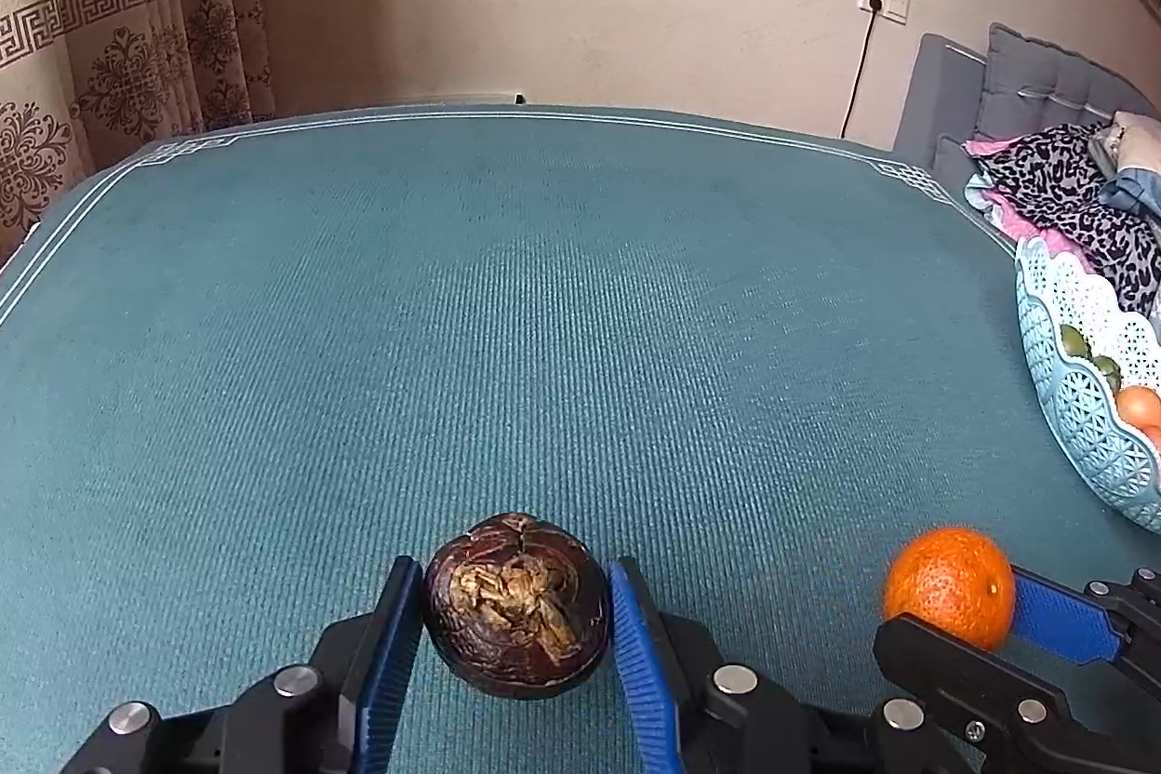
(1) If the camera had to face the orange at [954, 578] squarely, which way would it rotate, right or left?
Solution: right
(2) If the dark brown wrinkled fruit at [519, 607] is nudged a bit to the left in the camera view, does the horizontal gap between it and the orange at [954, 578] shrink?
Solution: no
